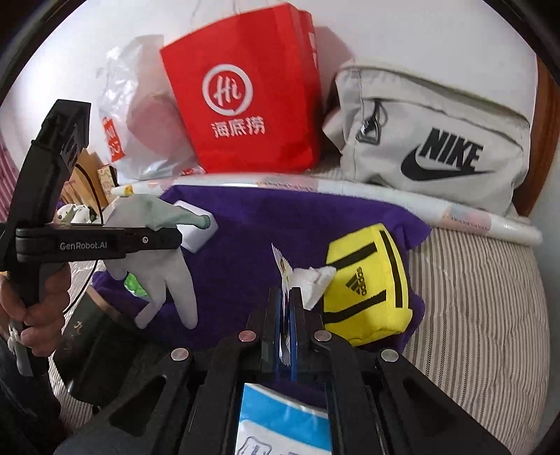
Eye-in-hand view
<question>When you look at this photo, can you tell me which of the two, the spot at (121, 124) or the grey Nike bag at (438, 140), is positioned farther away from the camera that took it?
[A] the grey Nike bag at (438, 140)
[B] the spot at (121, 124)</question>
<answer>B</answer>
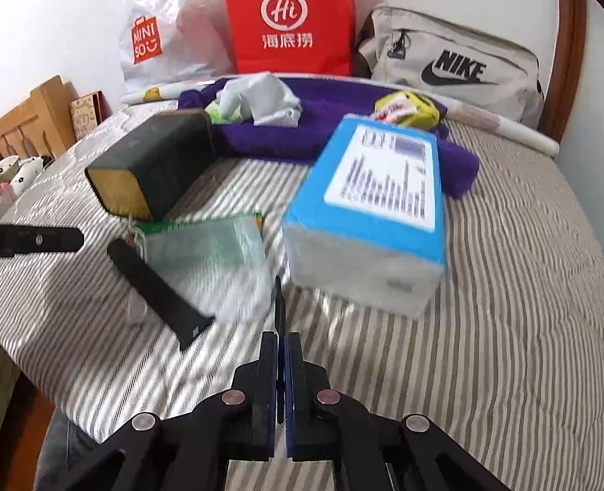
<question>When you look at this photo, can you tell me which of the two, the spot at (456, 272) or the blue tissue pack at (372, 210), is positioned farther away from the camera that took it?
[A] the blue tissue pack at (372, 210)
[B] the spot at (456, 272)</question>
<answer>B</answer>
